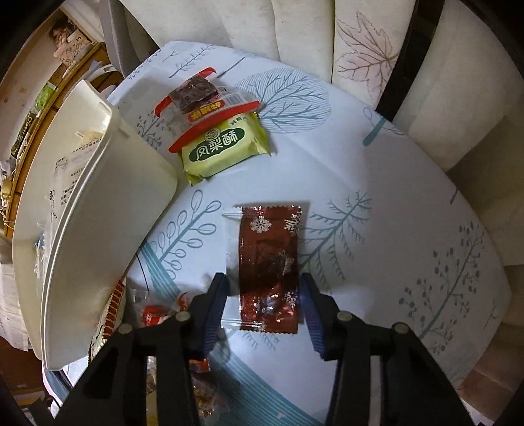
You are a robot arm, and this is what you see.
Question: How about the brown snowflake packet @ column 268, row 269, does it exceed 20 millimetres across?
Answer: Yes.

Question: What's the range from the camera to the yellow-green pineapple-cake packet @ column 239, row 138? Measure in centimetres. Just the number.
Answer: 13.4

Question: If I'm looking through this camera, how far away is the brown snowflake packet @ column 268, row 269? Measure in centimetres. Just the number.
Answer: 12.4

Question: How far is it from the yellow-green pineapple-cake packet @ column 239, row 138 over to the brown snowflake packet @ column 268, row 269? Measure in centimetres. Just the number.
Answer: 9.3

